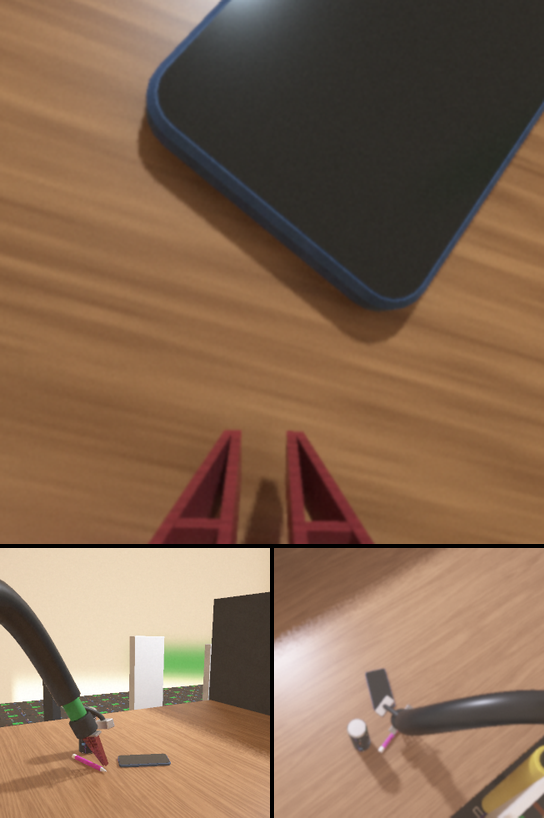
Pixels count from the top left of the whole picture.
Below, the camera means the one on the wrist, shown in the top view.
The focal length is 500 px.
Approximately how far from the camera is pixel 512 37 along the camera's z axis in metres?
0.117

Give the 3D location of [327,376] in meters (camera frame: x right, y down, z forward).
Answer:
(0.011, 0.022, 0.102)

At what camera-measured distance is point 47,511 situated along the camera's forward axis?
8.4 cm

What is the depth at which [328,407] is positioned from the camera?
0.101 meters

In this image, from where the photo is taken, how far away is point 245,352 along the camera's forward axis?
3.86 inches

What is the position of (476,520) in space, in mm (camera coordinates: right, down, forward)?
(43, 53, 105)

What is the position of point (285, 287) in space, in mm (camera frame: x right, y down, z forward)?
(3, 3, 102)

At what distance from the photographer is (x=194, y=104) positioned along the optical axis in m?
0.095

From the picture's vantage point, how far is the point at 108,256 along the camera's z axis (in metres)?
0.094

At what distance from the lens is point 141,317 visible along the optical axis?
9.4 centimetres

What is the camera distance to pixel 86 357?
0.090 meters

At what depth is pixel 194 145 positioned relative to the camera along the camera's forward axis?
9.4cm
